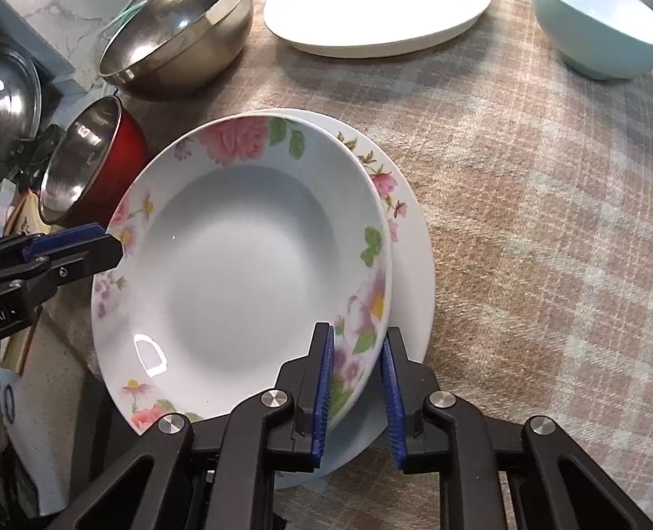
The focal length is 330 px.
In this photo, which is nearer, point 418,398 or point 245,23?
point 418,398

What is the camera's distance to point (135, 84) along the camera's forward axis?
191mm

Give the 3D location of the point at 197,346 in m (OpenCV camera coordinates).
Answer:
(-0.070, 0.045, 0.169)

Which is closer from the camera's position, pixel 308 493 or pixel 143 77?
pixel 308 493

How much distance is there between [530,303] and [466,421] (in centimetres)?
9.8

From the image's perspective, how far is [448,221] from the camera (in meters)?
0.16

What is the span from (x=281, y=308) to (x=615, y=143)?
0.730 ft

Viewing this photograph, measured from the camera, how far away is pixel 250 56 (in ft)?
0.78

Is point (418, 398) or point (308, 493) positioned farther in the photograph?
point (308, 493)

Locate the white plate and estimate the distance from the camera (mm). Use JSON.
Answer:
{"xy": [377, 3], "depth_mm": 221}

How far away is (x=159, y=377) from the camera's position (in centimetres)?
16.2

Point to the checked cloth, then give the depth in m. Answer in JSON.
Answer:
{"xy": [594, 244], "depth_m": 0.134}

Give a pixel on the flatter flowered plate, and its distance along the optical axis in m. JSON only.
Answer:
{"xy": [412, 255], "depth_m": 0.135}

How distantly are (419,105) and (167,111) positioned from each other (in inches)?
8.41

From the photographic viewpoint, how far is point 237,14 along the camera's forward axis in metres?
0.19

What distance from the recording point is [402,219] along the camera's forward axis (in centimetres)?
13.9

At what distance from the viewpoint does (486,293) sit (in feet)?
0.48

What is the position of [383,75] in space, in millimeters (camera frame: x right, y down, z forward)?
(36, -125, 193)

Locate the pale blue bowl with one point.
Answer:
(602,22)

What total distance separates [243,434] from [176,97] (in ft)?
0.83

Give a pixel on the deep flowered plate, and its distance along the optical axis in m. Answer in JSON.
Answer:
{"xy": [247, 260], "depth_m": 0.173}

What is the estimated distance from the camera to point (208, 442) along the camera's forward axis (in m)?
0.07
